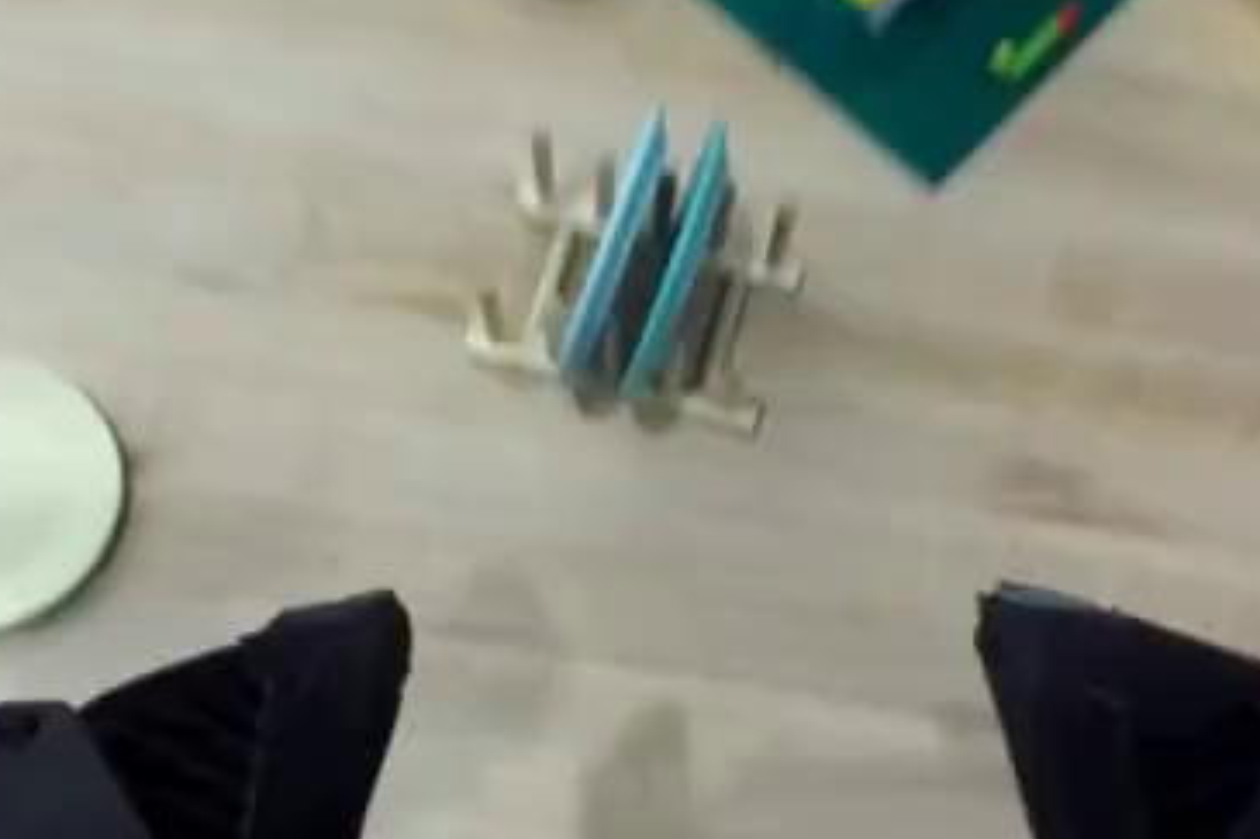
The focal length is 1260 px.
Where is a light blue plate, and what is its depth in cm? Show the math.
Pixel: (643, 164)
Endpoints: (567, 385), (663, 115)
Apparent size = sqrt((663 - 567)^2 + (385 - 115)^2) = 287 px
Actual size ≈ 10.4 cm
Distance from the camera = focal length * actual size / apparent size = 1260 * 10.4 / 287 = 45.7 cm
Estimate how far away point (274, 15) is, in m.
0.57
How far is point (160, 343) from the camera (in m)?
0.54
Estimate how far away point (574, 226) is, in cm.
54.2
